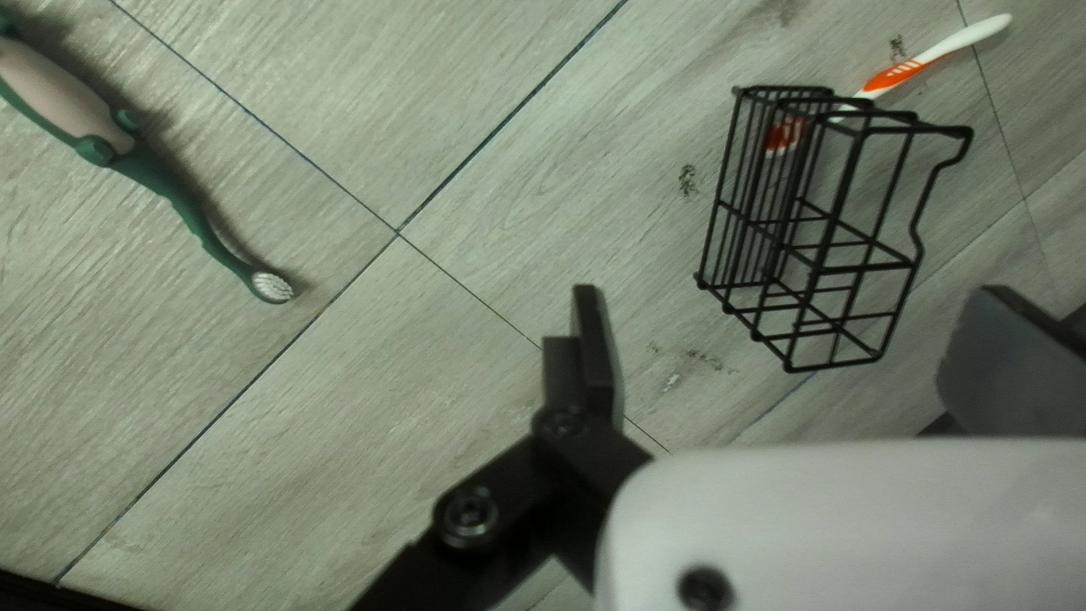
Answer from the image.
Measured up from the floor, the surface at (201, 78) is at 0 mm.
